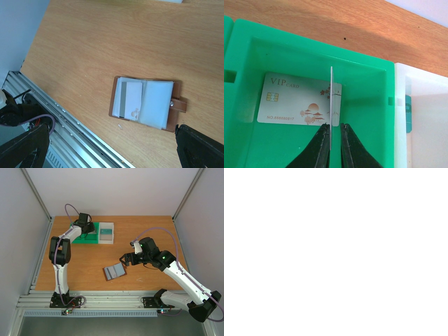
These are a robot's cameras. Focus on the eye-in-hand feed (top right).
The pale VIP card located at (294, 101) measures 53 millimeters across.
Measured point to point, the pale VIP card located at (294, 101) and the green bin located at (364, 78) are 80 millimeters apart.
Along the camera's viewing axis, the pale VIP card located at (294, 101) is 152 millimeters out.
The longest measurement of the pale VIP card located at (294, 101) is around 90 millimeters.
